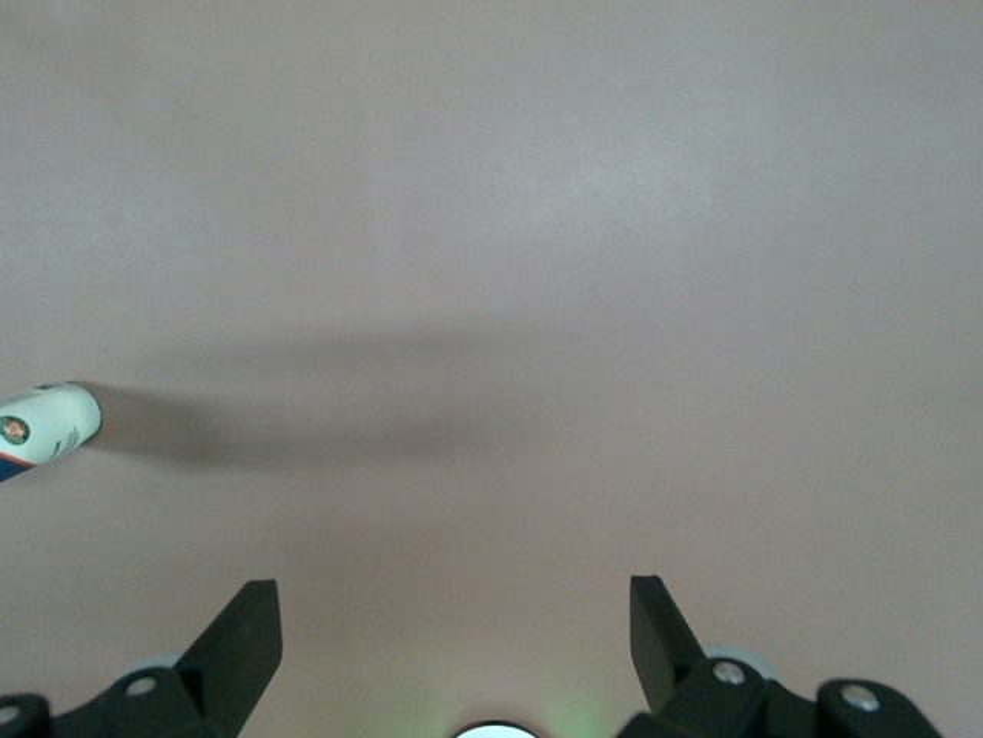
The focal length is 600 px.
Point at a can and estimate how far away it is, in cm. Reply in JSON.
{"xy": [43, 428], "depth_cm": 55.2}
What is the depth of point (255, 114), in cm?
57.2
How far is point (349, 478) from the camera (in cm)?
64.4
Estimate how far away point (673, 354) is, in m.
0.607
